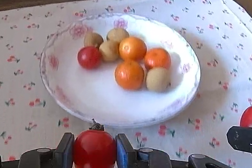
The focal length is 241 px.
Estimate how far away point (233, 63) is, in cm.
31.0
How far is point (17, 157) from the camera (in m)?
0.225
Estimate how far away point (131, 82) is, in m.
0.262
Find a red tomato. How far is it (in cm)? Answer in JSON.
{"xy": [94, 161], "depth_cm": 13.6}
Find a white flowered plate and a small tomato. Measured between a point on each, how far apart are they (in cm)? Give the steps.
White flowered plate: pixel (65, 92), depth: about 26.2 cm
Small tomato: pixel (89, 57), depth: about 28.2 cm
Offset in the image plane: about 4.8 cm
Depth offset = 28.2 - 26.2 = 2.0 cm
Total distance = sqrt(offset in the image plane^2 + depth offset^2) = sqrt(4.8^2 + 2.0^2) = 5.2 cm
